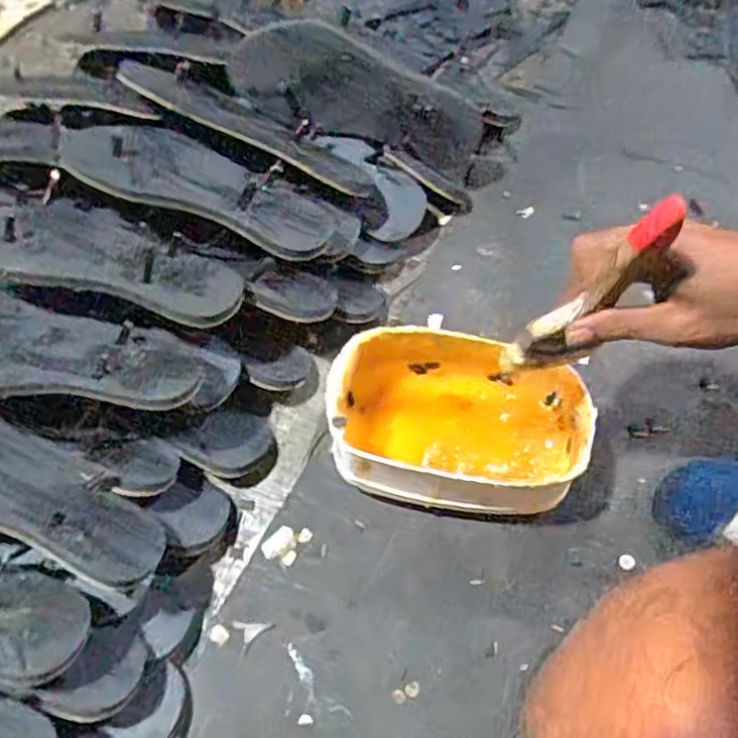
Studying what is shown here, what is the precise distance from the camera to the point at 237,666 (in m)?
0.521

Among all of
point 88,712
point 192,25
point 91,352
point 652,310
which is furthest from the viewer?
point 192,25

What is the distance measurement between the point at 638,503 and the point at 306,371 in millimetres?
305

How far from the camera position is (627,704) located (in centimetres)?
13.3

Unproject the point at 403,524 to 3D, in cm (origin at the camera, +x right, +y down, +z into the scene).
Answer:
(3.0, 13.3, 57.1)

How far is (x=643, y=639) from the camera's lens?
14.2 cm

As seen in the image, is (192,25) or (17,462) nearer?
(17,462)

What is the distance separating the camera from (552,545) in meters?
0.555

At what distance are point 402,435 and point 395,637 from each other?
16.8 cm

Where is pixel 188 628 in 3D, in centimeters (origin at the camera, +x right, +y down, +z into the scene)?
(-14.3, 20.5, 52.9)

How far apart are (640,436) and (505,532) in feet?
0.490

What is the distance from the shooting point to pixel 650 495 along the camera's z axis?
55.8 cm

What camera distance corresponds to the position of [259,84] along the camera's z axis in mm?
618

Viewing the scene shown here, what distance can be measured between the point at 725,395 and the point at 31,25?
0.896 metres

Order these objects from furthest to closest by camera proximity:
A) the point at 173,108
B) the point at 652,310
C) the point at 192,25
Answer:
the point at 192,25 > the point at 173,108 > the point at 652,310

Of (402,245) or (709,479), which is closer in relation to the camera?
(709,479)

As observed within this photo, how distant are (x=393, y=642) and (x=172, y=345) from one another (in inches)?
11.72

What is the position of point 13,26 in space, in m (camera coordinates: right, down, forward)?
(-0.446, -0.430, 0.842)

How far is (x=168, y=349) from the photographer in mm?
544

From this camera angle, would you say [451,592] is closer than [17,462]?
No

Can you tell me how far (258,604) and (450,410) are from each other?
0.747 ft

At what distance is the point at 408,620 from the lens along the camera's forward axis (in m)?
0.537

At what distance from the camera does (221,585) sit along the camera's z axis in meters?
0.563
